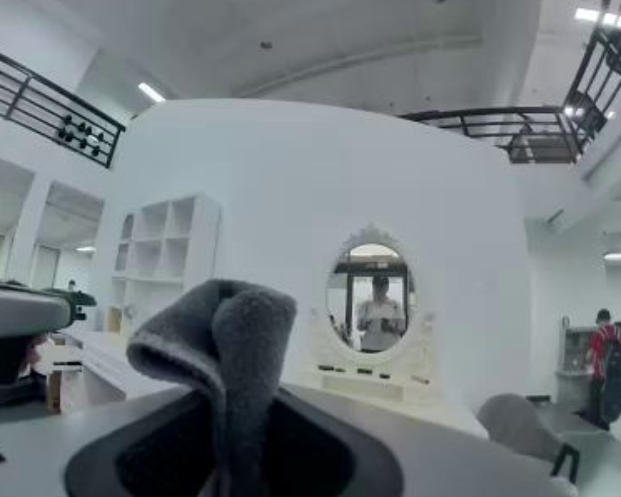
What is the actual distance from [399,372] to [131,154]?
3656 millimetres

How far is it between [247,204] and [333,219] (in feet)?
2.104

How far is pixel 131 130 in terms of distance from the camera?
290.2cm

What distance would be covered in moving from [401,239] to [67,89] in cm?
457.1

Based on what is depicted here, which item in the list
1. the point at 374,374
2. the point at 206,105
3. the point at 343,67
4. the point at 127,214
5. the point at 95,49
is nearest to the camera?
the point at 374,374

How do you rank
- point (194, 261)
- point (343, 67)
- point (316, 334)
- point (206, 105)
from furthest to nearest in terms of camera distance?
point (343, 67) > point (206, 105) > point (194, 261) > point (316, 334)

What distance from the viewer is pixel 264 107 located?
1.983 meters

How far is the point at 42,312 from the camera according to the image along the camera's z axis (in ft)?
0.354

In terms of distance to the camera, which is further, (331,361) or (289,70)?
(289,70)

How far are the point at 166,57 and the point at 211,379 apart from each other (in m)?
5.498

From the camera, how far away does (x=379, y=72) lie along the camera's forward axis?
15.070 ft

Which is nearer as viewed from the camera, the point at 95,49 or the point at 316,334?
the point at 316,334

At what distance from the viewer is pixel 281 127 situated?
1836mm

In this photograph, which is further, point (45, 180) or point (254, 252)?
point (45, 180)

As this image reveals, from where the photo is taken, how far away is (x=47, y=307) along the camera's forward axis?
112 mm

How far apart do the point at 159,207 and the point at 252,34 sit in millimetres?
3935

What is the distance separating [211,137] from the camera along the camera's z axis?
83.25 inches

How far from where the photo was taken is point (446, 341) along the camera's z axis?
113.4 centimetres

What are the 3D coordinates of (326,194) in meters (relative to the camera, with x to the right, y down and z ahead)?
(0.100, -0.326, 1.542)

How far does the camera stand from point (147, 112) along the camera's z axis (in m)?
2.847

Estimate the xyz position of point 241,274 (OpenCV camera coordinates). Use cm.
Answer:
(-45.1, 17.1, 160.8)

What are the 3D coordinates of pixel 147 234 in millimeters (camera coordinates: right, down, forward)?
(-1338, -135, 1799)

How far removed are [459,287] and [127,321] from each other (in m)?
2.221
